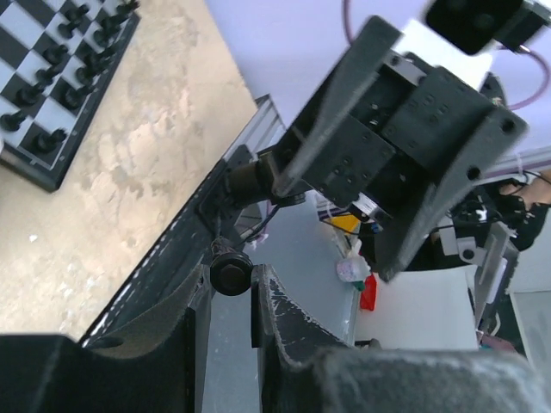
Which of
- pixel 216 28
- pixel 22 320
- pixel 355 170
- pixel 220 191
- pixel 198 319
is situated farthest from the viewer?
pixel 216 28

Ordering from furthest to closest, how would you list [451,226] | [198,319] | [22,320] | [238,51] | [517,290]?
[517,290] > [451,226] > [238,51] > [22,320] > [198,319]

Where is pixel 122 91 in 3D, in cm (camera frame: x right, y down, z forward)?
(-18.8, -14.1, 44.5)

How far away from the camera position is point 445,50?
22.8 cm

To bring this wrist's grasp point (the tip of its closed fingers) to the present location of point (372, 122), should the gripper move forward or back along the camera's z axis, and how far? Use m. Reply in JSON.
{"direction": "forward", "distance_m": 0.089}

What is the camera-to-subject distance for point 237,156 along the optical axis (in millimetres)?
642

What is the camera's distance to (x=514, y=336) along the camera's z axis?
2743 millimetres

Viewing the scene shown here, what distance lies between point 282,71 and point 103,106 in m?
0.438

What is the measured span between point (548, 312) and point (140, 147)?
3303 mm

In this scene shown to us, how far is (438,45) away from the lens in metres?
0.229

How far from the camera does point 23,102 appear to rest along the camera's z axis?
0.312 metres

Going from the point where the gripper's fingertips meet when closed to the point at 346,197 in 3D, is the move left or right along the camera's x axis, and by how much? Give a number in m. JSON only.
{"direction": "right", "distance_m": 0.060}

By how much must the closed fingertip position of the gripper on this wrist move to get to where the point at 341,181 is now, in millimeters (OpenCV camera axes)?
(57, -42, 90)

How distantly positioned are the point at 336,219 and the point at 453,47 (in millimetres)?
712

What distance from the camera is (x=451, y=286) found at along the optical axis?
3014mm

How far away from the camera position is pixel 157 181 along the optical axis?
464 mm

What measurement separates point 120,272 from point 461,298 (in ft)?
9.919

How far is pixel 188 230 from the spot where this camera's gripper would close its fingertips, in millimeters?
357

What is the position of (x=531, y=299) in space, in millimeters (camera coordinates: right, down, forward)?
(1960, 716, 2906)

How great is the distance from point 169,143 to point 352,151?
33.4 centimetres

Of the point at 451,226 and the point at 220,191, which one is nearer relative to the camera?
the point at 220,191

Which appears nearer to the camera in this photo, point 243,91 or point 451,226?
point 243,91

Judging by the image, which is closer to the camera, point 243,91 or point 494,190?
point 243,91

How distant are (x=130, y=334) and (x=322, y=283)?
78.8cm

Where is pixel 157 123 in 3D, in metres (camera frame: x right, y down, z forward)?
(-0.158, -0.111, 0.487)

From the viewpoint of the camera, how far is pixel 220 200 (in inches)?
22.05

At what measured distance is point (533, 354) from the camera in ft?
8.563
